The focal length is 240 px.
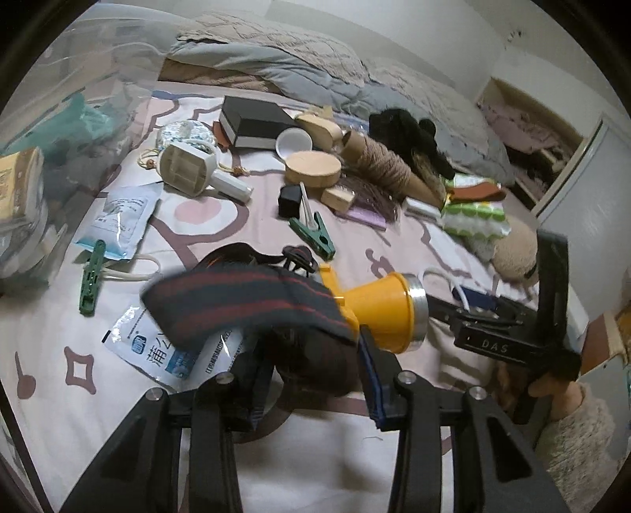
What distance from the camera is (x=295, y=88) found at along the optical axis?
599 millimetres

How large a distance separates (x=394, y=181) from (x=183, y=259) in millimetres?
283

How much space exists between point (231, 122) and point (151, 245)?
0.223 meters

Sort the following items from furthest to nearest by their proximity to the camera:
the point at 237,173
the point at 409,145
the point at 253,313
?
the point at 409,145 → the point at 237,173 → the point at 253,313

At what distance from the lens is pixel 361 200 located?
0.934 ft

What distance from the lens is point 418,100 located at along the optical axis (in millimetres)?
732

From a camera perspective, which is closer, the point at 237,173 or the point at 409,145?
the point at 237,173

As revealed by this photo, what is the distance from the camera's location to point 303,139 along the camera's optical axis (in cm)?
30.1

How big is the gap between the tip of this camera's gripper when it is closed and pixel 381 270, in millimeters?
127

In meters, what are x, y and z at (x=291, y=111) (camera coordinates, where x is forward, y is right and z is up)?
(0.418, -0.044, 0.326)

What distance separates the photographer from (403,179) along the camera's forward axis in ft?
1.021

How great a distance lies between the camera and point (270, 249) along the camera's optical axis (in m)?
0.204

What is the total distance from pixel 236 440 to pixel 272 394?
37 millimetres

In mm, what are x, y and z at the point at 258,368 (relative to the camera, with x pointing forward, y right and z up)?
(81, -20, -36)

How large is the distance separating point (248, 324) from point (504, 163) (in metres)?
1.433

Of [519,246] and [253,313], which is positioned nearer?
[253,313]

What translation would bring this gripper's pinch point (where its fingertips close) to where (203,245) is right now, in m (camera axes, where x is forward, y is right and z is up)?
(0.054, -0.090, 0.055)

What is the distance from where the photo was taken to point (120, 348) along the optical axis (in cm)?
10.8

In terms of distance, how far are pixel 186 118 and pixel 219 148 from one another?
13.5cm

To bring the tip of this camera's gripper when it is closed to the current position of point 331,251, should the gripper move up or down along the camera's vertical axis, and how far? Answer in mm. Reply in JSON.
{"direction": "up", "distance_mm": 51}

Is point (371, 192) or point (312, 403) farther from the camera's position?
point (371, 192)

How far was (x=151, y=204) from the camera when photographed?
0.587 feet

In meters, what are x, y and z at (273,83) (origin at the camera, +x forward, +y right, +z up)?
(0.589, -0.125, 0.585)

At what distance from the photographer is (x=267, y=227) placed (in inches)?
8.69

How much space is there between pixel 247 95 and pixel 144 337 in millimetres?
674

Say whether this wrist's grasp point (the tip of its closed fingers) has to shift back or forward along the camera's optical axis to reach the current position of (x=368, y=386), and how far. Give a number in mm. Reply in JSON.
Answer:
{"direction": "back", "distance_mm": 51}

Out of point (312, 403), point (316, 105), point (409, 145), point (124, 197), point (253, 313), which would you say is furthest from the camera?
point (316, 105)
